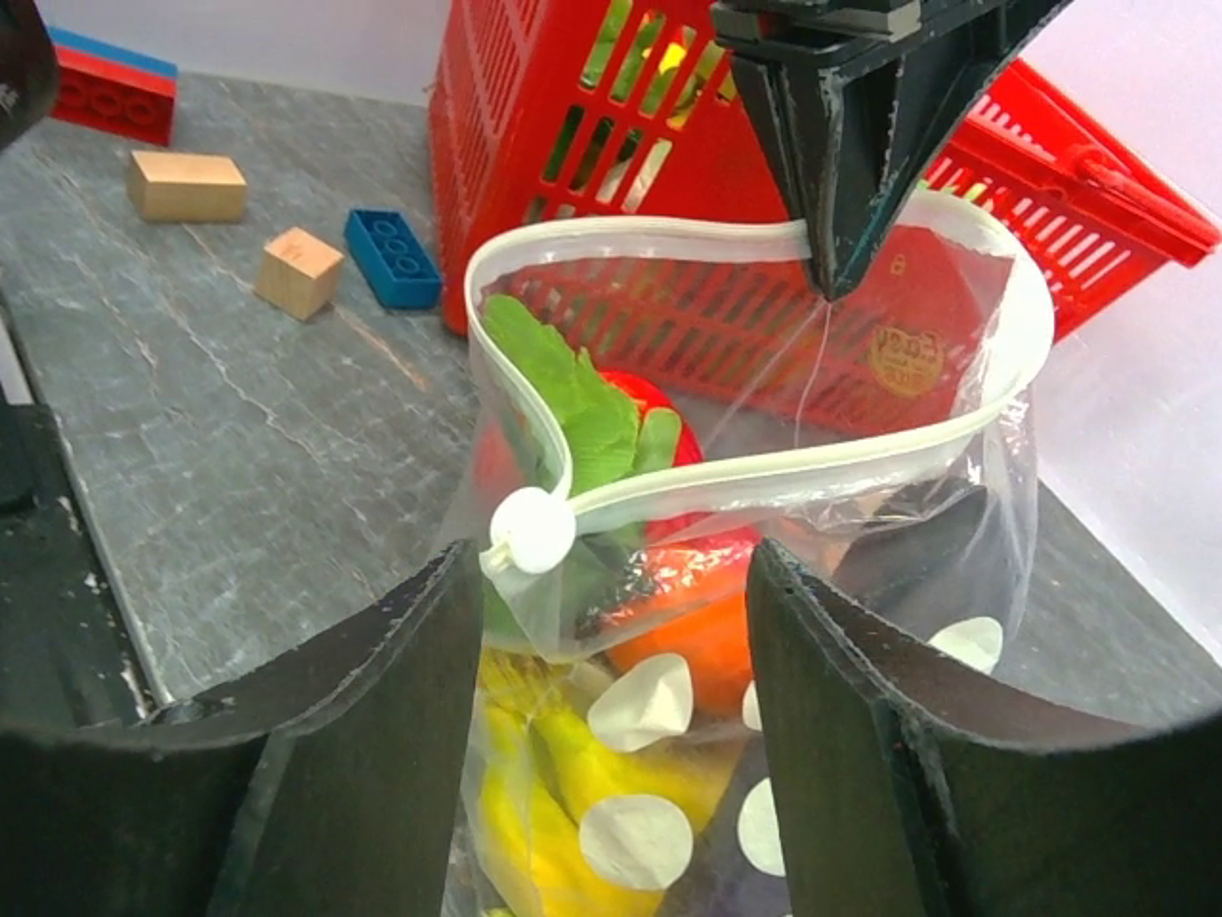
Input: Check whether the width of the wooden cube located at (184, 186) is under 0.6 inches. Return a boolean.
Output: false
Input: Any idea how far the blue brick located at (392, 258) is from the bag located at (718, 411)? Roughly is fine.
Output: 10 inches
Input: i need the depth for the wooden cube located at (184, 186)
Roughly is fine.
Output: 16 inches
